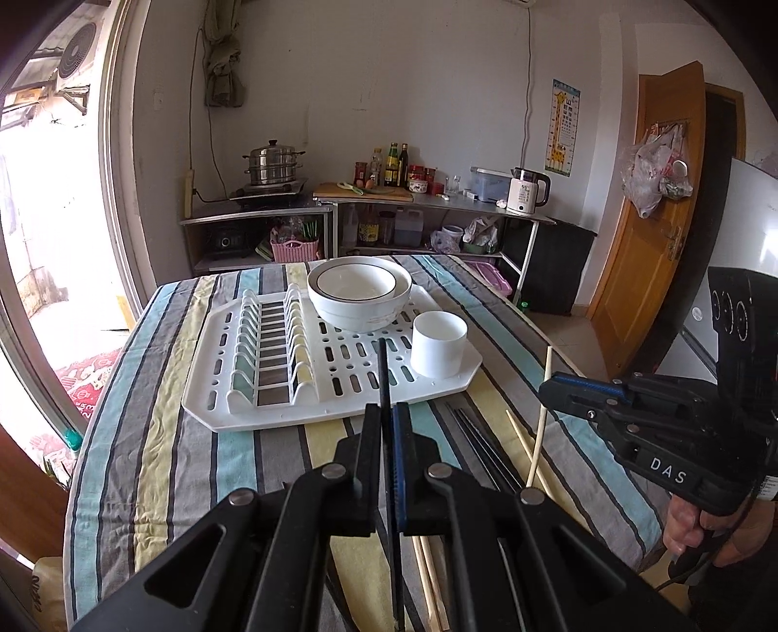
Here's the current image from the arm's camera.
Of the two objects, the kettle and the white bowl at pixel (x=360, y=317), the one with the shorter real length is the white bowl.
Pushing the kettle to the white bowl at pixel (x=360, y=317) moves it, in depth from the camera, closer
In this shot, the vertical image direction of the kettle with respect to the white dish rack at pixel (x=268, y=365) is up.
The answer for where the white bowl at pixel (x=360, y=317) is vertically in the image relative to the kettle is down.
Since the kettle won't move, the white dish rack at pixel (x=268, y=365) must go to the right in the image to meet it.
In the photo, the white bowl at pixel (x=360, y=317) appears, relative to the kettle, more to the left.
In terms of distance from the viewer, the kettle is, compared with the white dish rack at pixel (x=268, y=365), farther.
